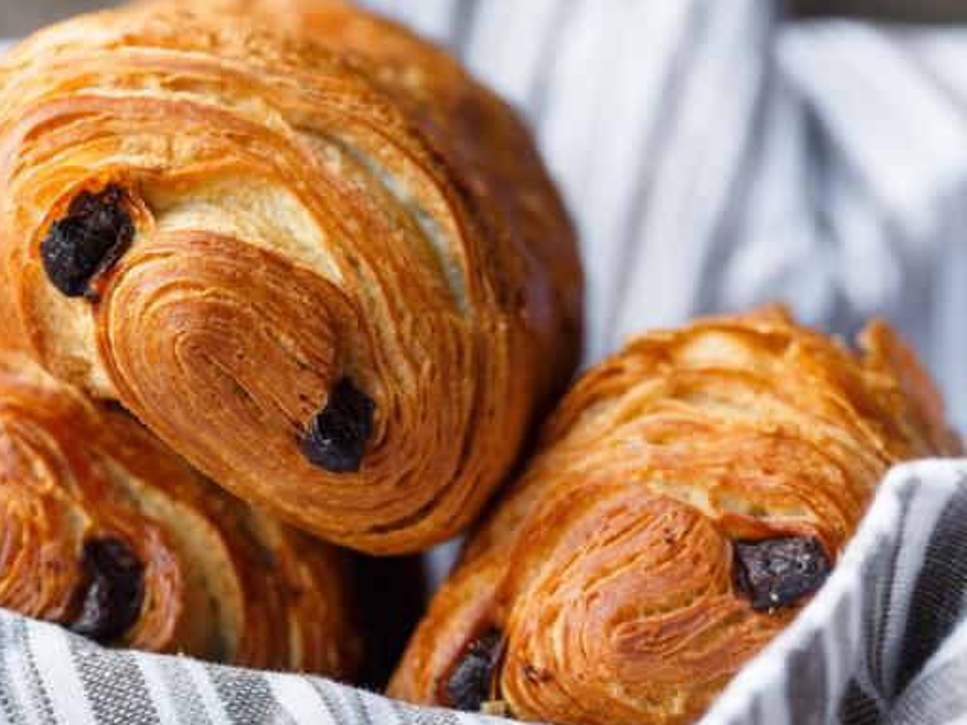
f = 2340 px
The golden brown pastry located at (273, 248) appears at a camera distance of 30cm.
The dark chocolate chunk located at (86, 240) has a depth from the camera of 30cm.
